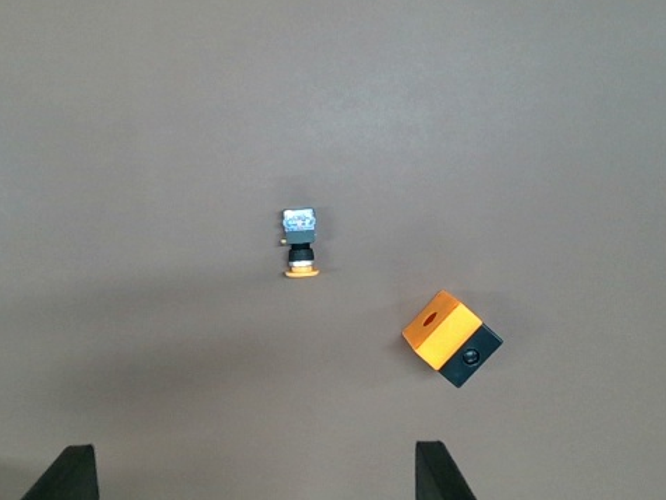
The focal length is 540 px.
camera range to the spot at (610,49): 0.626 m
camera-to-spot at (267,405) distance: 0.653 m
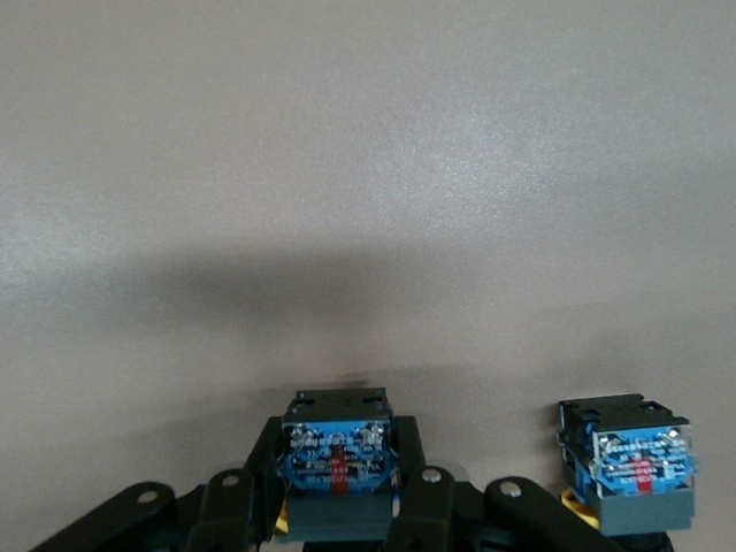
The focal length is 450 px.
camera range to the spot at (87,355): 0.168 m
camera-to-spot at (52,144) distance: 0.159 m
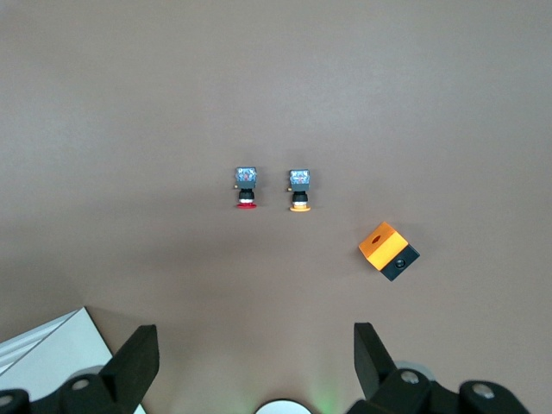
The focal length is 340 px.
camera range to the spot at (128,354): 0.123 m
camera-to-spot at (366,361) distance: 0.127 m
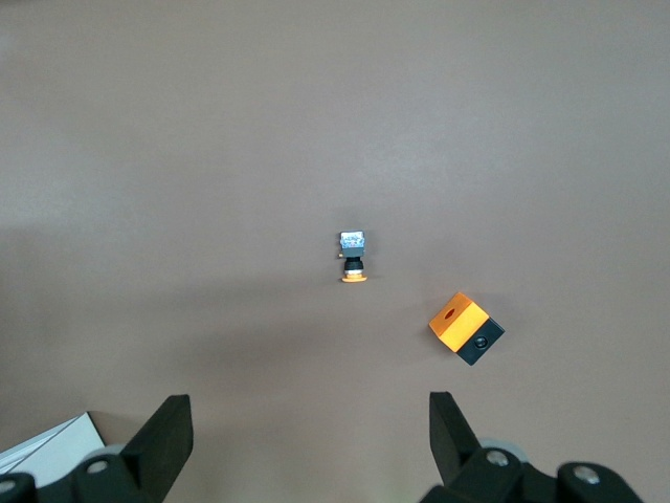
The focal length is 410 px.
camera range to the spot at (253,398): 0.667 m
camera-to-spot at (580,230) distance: 0.623 m
